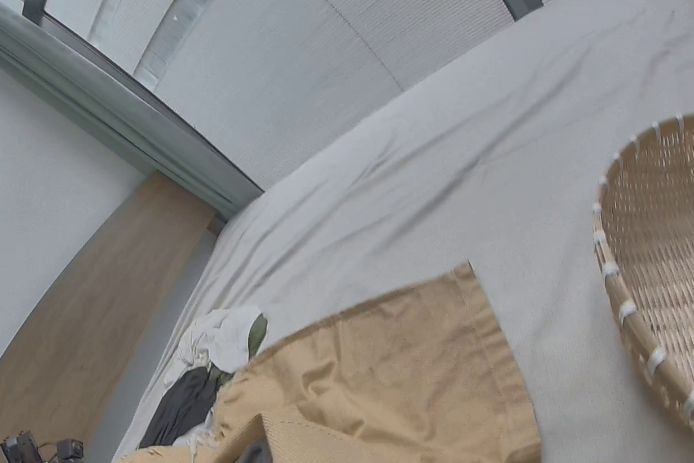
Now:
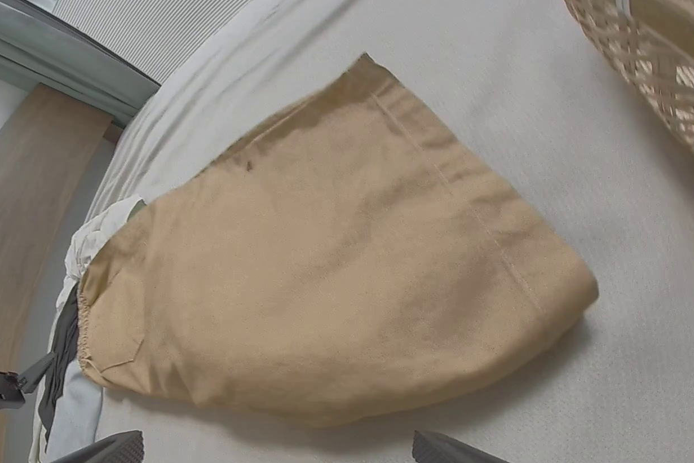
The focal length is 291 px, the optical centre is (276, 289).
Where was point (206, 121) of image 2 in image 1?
[325, 262]
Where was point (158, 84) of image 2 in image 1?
[260, 189]
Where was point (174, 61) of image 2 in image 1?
[273, 167]
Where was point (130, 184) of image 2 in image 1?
[244, 289]
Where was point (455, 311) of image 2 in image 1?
out of view
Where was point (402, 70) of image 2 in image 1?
[490, 280]
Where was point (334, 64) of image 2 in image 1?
[441, 254]
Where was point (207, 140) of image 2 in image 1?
[328, 282]
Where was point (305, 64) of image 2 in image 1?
[416, 243]
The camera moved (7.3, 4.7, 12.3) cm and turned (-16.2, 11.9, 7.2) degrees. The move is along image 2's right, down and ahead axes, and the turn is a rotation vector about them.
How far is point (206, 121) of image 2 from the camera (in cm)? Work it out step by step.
In image 1: (325, 262)
Lens distortion: too large to triangulate
Depth: about 41.0 cm
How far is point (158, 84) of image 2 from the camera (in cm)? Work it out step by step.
In image 1: (260, 189)
Lens distortion: too large to triangulate
Depth: about 104.7 cm
